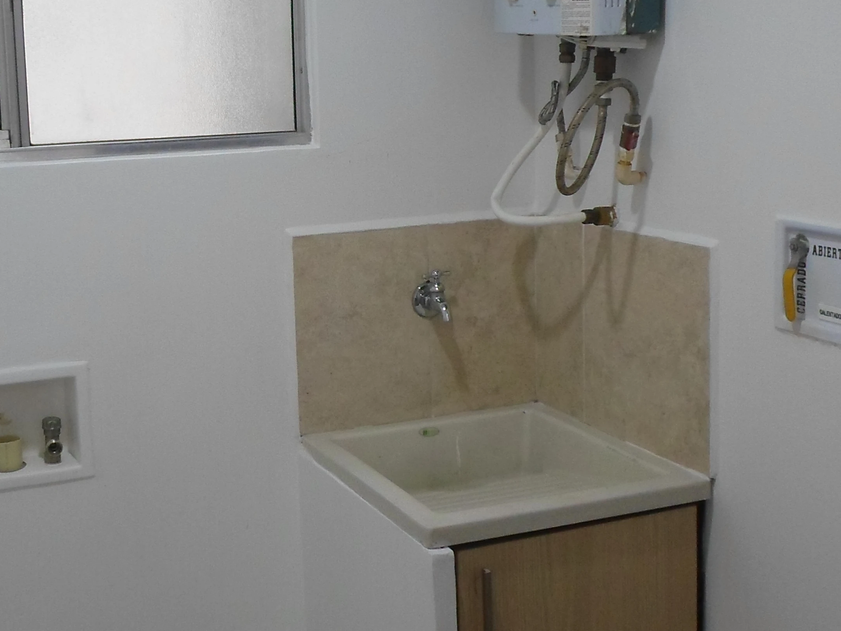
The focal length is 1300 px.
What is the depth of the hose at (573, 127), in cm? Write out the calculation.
Edge pixels: (635, 86), (555, 182)
Physical span: about 19.6 cm
Apparent span = sqrt((635 - 555)^2 + (182 - 86)^2) = 125 px
Depth = focal length * physical span / apparent span = 1300 * 19.6 / 125 = 203.8 cm
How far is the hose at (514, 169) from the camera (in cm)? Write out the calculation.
Edge pixels: (541, 124), (541, 225)
Physical span: about 16.0 cm
Apparent span = 225 - 124 = 101 px
Depth = focal length * physical span / apparent span = 1300 * 16.0 / 101 = 205.9 cm
